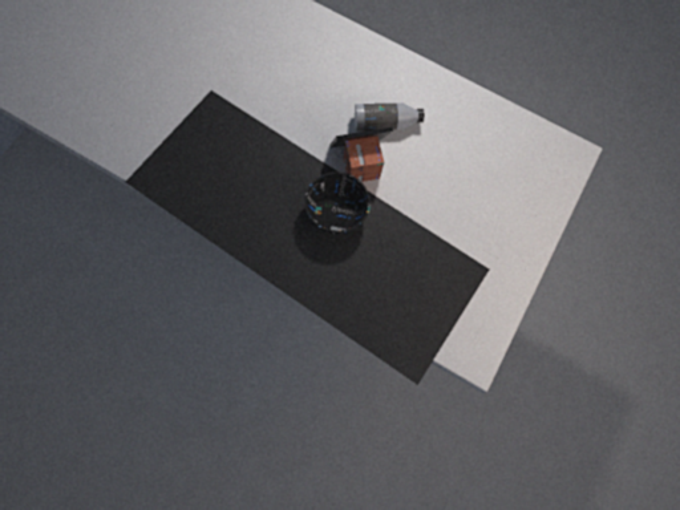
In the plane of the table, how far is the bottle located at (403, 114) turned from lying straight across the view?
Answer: 4°
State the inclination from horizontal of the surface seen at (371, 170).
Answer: 89°
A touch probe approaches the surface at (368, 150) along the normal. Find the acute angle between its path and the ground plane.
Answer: 90°
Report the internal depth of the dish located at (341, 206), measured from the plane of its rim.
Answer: 0.047 meters
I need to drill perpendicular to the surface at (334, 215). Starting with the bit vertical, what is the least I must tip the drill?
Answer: 0°
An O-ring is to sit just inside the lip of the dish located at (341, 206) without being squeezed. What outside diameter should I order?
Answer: 0.118 meters
